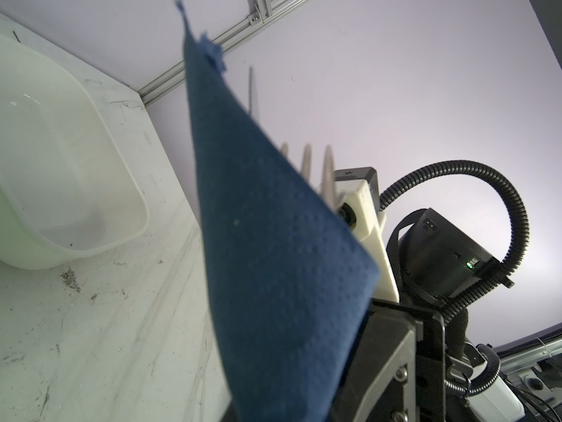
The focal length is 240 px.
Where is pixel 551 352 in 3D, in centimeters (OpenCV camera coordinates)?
(65.9, 32.0, 58.2)

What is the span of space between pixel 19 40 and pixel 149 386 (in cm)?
50.9

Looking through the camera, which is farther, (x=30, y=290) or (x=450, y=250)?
(x=30, y=290)

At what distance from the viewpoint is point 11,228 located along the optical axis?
0.210 metres

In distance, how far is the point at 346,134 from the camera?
0.632 meters

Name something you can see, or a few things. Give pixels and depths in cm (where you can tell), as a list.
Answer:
- white rectangular tray (59, 164): 33.2 cm
- dark navy-blue paper napkin (270, 255)

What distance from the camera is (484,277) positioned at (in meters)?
0.181

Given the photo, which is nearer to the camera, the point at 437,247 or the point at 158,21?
the point at 437,247

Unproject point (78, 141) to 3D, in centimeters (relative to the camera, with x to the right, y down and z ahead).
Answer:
(-29.9, -9.6, 34.9)

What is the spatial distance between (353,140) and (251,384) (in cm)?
64.3

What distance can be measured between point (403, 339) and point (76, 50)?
0.694 metres

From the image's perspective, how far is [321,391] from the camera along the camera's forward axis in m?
0.058

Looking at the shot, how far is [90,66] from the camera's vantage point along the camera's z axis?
48.7cm

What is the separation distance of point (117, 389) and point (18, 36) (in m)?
0.494

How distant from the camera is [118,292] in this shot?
333 mm

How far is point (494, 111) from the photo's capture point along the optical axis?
22.74 inches

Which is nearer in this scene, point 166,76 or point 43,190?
point 43,190

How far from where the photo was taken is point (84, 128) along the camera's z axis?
0.347 metres
